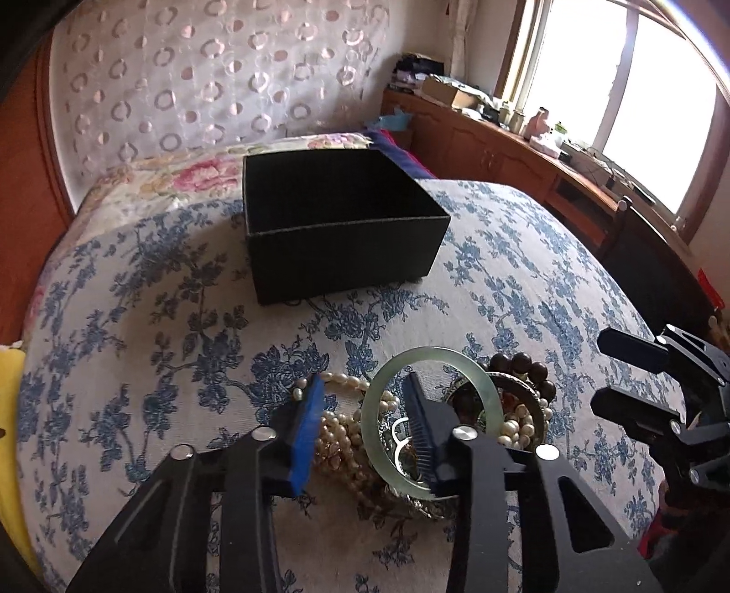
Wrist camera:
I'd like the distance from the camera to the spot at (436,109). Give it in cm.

139.5

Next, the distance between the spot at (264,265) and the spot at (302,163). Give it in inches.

5.1

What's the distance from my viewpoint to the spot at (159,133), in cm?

119.3

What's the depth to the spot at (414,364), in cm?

16.4

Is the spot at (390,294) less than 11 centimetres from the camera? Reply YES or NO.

NO

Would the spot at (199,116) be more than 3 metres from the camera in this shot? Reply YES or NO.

NO

